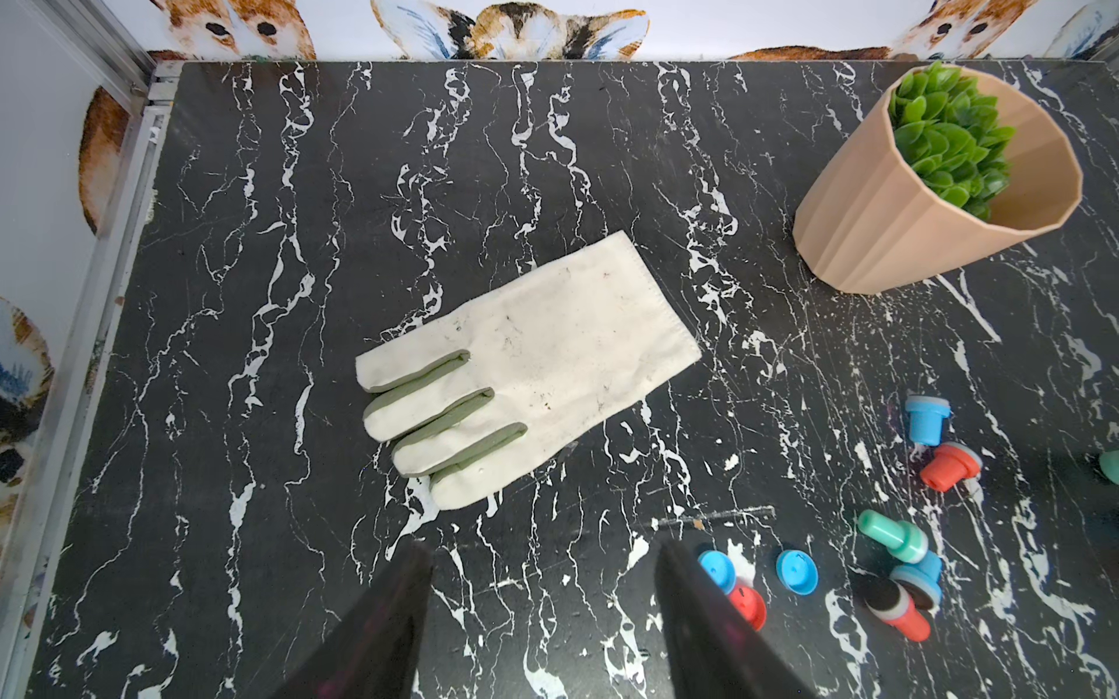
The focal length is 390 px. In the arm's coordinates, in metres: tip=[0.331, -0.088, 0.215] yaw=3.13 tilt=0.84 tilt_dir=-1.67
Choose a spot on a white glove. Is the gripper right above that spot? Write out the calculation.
White glove: at (545, 357)
Going straight down, the gripper lands at: (521, 522)
Gap right in the picture ≈ 0.018 m
Gap up in the picture ≈ 0.114 m
Picture right, in the arm's axes = (cos(yaw), sin(yaw)) = (cos(3.13), sin(3.13)) = (-1.000, 0.012)
Picture up, in the arm's axes = (-sin(yaw), cos(yaw)) = (-0.012, -1.000)
Move = gap right × picture right + gap up × picture up = 0.018 × (-1.000, 0.012) + 0.114 × (-0.012, -1.000) = (-0.019, -0.114) m
Target = tip + move = (0.331, -0.088) + (-0.019, -0.114) = (0.312, -0.202) m
Distance to move = √((-0.019)² + (-0.114)²) = 0.116 m
Lined up (within 0.02 m)? 0.116 ≥ 0.02, so no
